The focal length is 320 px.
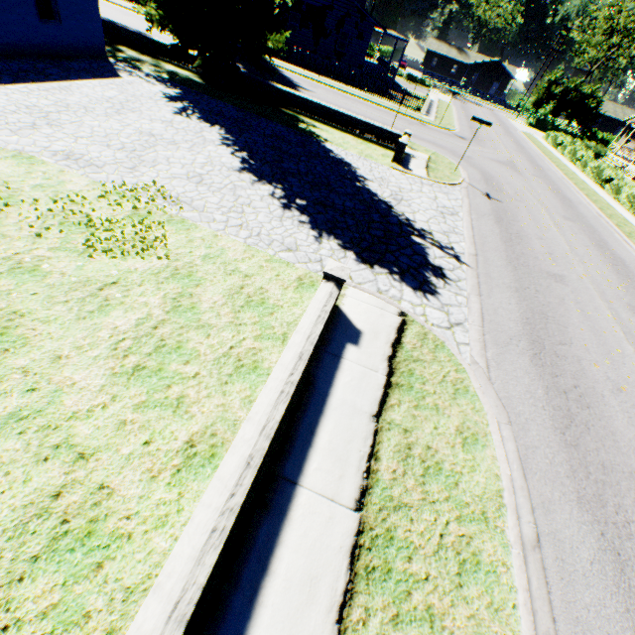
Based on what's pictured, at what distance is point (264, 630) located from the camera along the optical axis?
2906 mm

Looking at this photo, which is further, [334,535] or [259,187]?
[259,187]

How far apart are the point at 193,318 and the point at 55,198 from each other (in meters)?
4.44

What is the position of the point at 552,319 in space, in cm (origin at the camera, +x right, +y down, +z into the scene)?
(628, 7, 850)

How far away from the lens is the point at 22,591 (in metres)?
2.76

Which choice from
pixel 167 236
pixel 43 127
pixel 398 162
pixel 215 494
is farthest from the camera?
pixel 398 162

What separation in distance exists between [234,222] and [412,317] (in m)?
4.81

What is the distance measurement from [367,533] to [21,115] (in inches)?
515

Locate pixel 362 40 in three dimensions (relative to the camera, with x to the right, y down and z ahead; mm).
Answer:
(4486, -27554, 31547)

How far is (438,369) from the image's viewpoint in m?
5.90

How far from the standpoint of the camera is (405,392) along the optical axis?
5.31 metres

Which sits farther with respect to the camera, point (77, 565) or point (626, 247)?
point (626, 247)

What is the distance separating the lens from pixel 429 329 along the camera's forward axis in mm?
6672

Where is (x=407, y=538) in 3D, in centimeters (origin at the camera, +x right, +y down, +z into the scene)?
(106, 261, 375)

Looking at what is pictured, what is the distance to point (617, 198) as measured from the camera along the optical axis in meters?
23.7

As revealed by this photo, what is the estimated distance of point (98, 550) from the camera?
10.1ft

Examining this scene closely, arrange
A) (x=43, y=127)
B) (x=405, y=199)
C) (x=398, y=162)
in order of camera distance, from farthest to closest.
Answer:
1. (x=398, y=162)
2. (x=405, y=199)
3. (x=43, y=127)

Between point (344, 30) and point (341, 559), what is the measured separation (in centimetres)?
4128

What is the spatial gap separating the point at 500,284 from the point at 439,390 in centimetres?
531

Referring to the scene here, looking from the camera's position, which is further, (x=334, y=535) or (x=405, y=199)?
(x=405, y=199)

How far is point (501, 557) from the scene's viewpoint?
12.7ft

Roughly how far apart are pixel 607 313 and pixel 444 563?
10036 mm

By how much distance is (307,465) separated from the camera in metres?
4.05
